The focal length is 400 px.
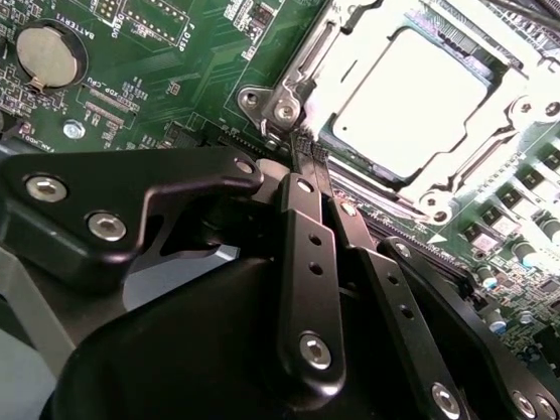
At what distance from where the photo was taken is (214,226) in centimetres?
11.5

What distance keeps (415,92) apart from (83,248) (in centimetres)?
11.5

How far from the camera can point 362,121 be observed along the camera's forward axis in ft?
0.465

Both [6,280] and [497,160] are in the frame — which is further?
[497,160]

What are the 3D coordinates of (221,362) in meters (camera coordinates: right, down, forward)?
(-0.010, 0.025, 0.066)

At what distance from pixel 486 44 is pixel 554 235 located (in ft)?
0.288

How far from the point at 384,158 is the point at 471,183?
4.2cm

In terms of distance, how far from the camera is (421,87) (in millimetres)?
135

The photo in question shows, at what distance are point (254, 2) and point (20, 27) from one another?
0.262ft

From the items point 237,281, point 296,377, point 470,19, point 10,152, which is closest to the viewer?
point 296,377

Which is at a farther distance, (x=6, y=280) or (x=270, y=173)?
(x=270, y=173)

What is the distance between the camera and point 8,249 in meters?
0.071

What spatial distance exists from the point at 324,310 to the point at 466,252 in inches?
5.13

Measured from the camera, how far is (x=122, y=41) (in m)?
0.135

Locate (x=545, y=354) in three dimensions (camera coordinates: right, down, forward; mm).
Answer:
(137, 74, 205)

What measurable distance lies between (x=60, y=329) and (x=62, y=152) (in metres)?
0.115

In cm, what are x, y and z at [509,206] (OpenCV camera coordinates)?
(9.3, -0.1, 16.3)

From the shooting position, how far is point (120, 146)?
15.7 cm

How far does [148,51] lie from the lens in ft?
0.450

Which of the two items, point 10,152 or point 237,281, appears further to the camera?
point 10,152

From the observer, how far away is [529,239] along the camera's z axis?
179 mm

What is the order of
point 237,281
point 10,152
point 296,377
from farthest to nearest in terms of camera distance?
point 10,152 → point 237,281 → point 296,377

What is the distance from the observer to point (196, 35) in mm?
134
